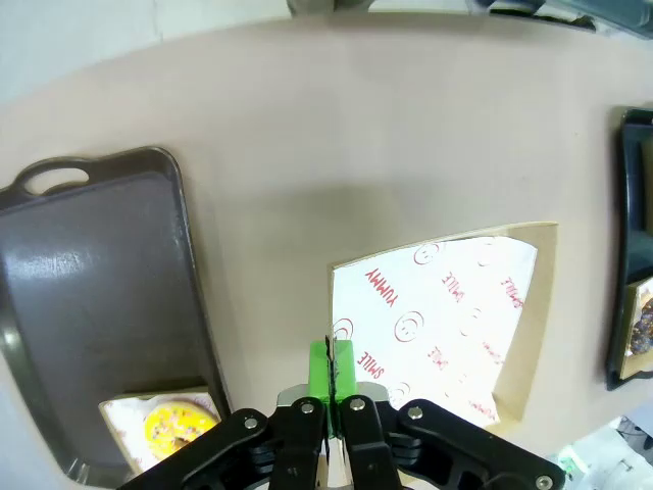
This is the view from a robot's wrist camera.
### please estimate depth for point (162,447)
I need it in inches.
About 12.9 in

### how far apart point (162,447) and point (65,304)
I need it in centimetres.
About 18.4 cm

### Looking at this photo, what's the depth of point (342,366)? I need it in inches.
About 4.9 in

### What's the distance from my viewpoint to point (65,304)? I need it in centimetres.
About 32.3 cm

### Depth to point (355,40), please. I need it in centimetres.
About 30.0 cm

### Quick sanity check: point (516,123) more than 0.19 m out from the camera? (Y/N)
Y

